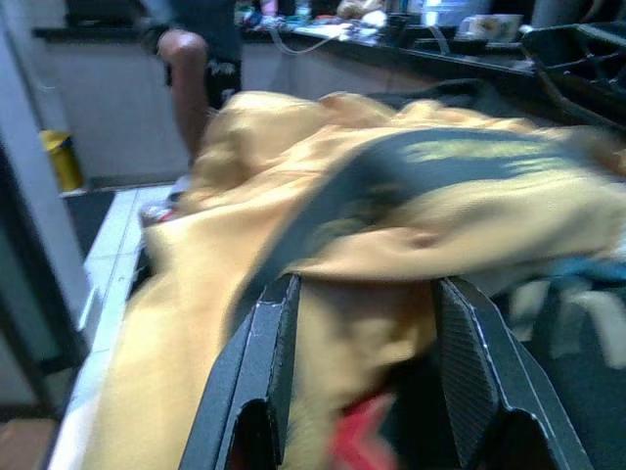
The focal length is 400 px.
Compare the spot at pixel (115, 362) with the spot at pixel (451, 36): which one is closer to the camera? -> the spot at pixel (115, 362)
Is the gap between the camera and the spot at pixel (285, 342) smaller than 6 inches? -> yes
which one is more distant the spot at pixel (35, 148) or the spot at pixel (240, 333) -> the spot at pixel (35, 148)
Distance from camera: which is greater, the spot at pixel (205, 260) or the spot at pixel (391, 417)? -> the spot at pixel (205, 260)
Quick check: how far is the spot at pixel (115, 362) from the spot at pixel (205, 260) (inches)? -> ~1.6 inches
